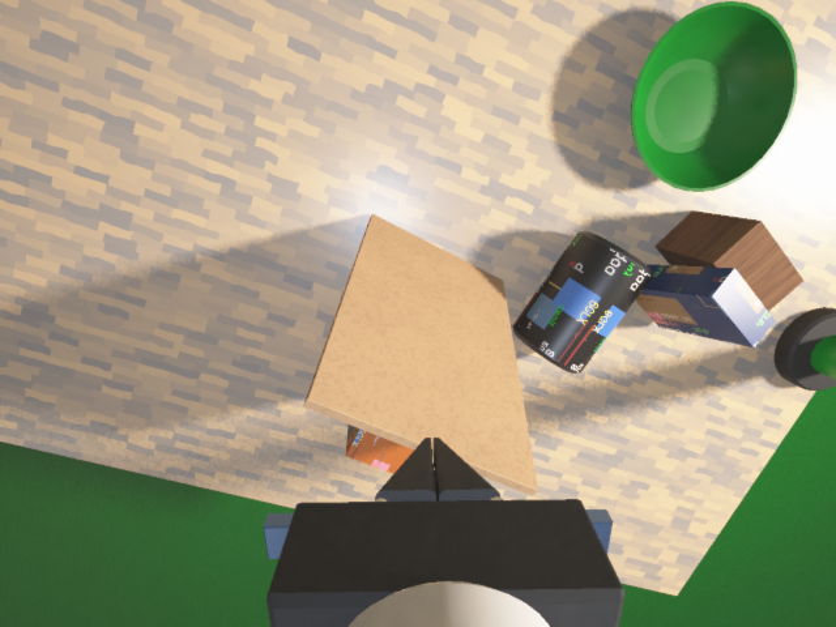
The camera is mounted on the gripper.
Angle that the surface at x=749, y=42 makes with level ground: 52 degrees
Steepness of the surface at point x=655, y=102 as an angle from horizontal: 3 degrees
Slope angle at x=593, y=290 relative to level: 24 degrees
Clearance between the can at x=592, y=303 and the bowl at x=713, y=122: 66mm
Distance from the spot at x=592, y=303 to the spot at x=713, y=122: 205mm
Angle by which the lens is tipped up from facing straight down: 19 degrees
